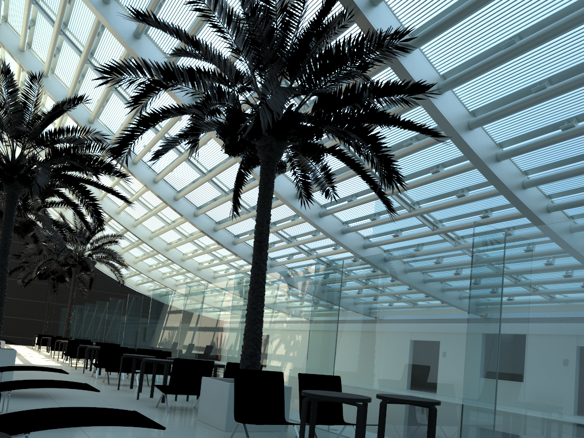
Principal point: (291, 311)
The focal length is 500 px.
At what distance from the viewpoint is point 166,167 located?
17.4 meters

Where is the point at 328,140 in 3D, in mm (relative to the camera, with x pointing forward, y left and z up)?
(12268, -894, 4232)

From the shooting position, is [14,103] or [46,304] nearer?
[14,103]

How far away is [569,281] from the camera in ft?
15.4

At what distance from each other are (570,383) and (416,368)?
75.6 inches

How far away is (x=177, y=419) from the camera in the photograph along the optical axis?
24.1 ft

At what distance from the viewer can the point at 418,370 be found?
617 centimetres

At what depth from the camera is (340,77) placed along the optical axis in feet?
22.0

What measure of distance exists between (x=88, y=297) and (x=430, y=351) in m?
32.9

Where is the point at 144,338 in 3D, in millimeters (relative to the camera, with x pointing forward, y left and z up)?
(16606, 4924, -900)

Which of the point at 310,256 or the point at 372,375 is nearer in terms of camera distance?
the point at 372,375

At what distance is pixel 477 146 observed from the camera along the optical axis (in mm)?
9538

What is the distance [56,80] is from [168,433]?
15570mm

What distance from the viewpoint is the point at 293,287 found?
892 centimetres

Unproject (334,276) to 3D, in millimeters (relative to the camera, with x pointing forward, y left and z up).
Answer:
(7672, -656, 543)

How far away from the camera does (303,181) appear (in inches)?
384

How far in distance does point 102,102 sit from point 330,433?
13.6 meters

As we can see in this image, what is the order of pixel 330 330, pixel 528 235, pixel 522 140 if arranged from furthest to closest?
1. pixel 522 140
2. pixel 330 330
3. pixel 528 235

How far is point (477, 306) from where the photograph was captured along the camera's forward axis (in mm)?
5087

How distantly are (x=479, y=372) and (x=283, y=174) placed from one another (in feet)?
35.3

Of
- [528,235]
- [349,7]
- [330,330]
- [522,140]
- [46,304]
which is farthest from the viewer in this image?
[46,304]

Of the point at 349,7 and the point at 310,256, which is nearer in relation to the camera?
the point at 349,7

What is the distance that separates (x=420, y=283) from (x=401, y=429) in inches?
73.5
